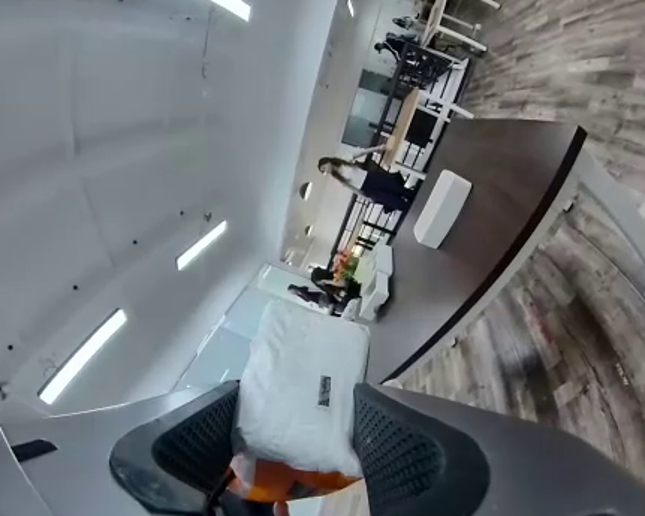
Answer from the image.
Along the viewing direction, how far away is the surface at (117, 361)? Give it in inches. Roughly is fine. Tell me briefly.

The surface at (117, 361) lies at roughly 94in from the camera.

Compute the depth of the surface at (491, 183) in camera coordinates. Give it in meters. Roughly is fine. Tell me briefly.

The surface at (491, 183) has a depth from the camera of 0.47m.

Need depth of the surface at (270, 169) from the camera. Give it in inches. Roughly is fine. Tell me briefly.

The surface at (270, 169) lies at roughly 159in from the camera.

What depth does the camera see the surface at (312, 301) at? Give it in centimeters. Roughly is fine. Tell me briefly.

The range from the camera to the surface at (312, 301) is 427cm.

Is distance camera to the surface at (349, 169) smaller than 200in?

yes

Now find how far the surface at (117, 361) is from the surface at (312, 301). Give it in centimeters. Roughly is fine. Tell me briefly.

As the crow flies, the surface at (312, 301) to the surface at (117, 361) is 351cm.

